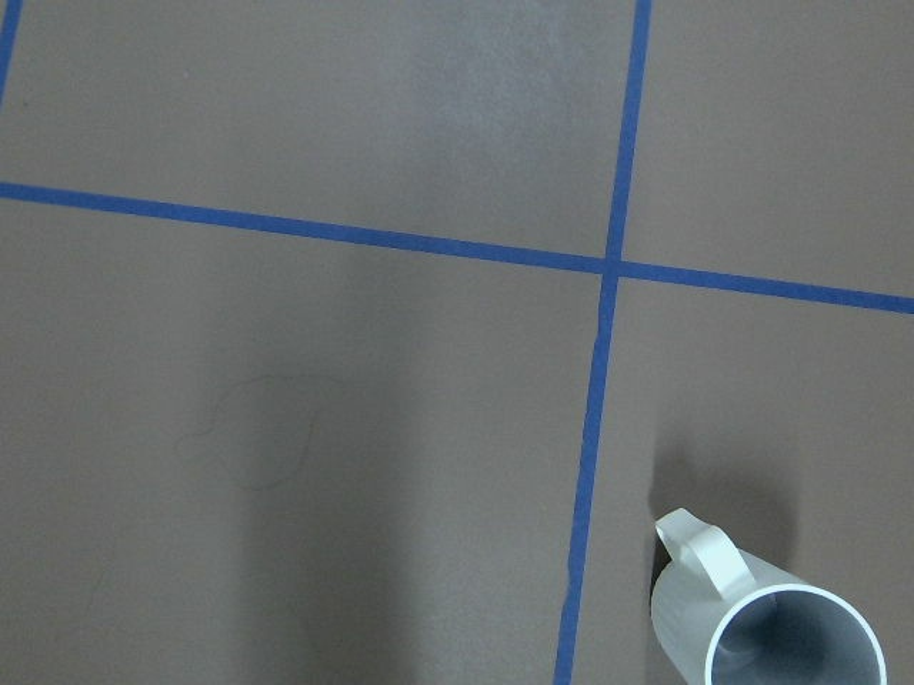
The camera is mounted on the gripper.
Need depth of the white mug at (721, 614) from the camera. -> 30 cm
